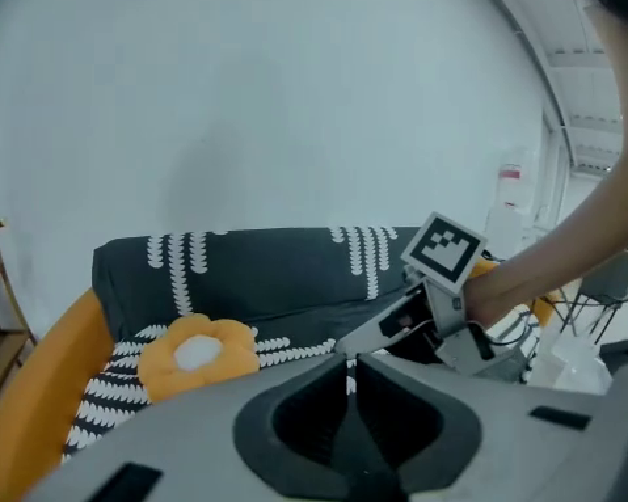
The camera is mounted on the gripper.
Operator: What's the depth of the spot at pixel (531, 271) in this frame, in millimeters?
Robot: approximately 130 mm
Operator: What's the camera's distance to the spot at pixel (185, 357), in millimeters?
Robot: approximately 411 mm
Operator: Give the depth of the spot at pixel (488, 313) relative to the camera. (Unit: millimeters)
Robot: approximately 146 mm
